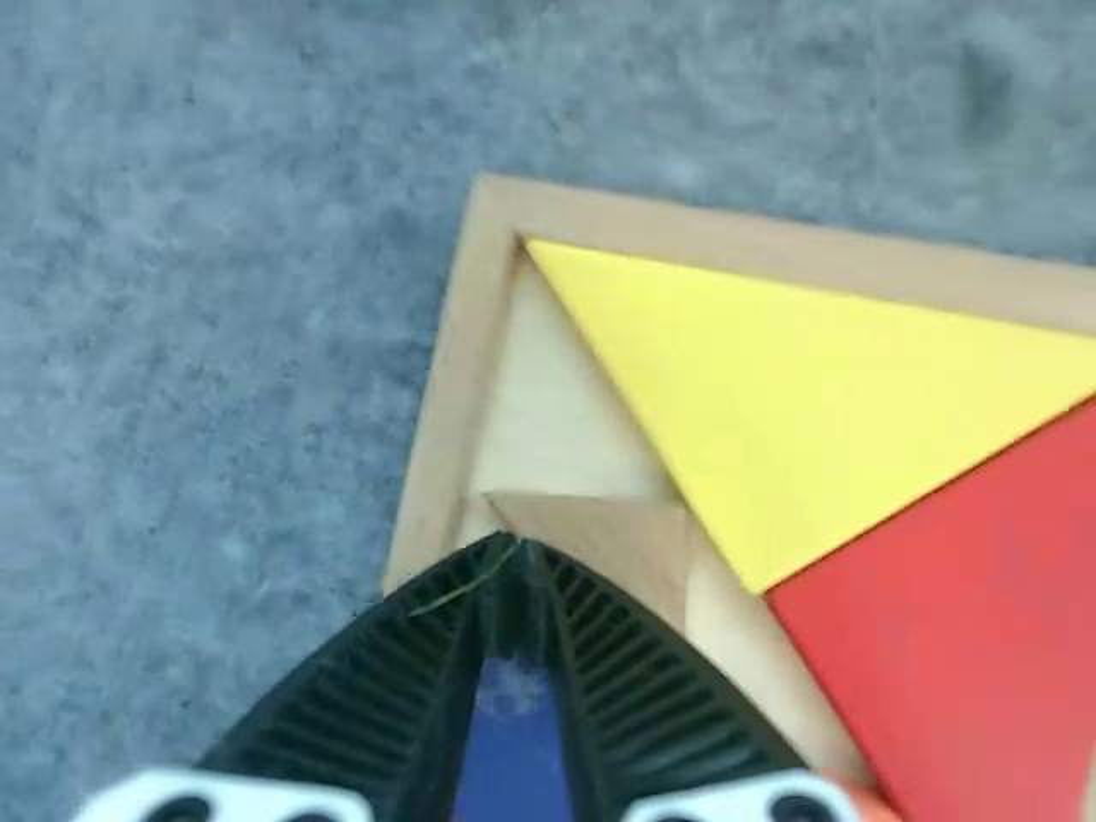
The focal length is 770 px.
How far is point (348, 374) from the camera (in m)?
0.145
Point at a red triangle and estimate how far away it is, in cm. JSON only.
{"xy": [959, 600], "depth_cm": 11.5}
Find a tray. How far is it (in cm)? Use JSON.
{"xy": [442, 394], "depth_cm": 13.2}
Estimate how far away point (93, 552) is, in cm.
15.4
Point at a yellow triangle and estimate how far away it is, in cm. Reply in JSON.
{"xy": [771, 394], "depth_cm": 12.2}
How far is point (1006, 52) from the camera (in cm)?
12.6
